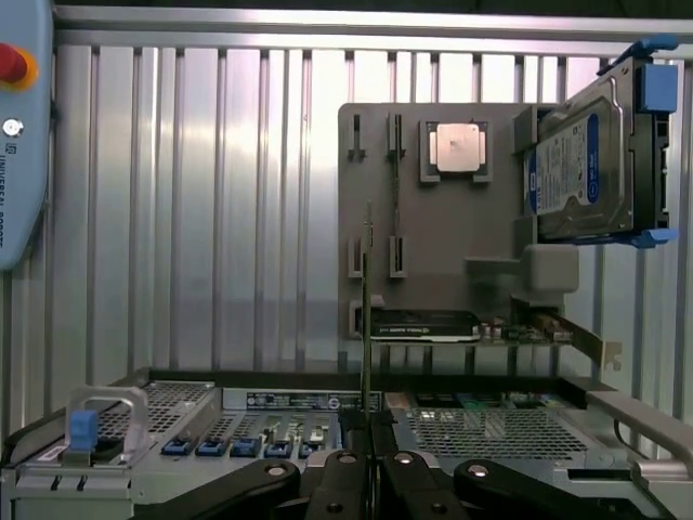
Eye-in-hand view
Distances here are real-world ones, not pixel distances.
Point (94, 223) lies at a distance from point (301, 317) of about 21.3 centimetres.
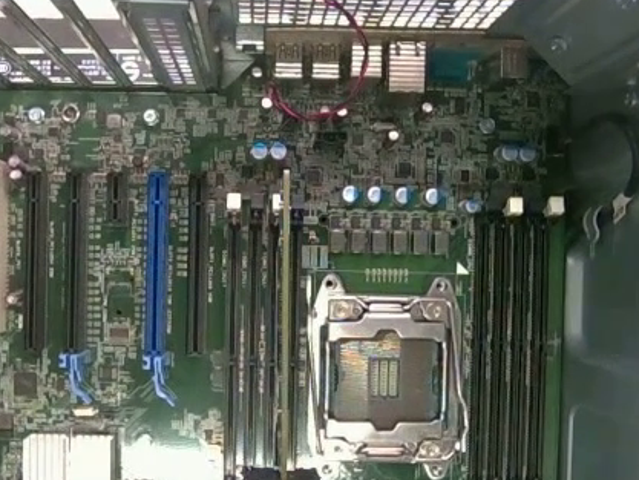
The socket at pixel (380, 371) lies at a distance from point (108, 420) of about 14.1 centimetres.
